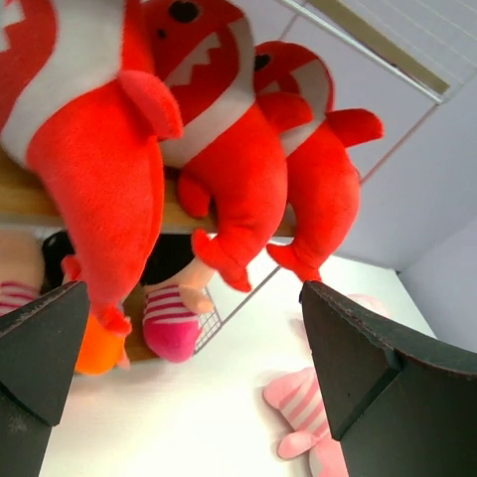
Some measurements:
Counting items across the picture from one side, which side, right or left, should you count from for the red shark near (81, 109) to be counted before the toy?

left

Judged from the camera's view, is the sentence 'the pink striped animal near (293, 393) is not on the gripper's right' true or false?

false

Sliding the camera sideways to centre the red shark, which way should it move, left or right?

left

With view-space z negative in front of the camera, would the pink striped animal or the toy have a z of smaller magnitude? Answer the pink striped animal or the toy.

the toy

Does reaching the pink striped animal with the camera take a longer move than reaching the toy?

yes

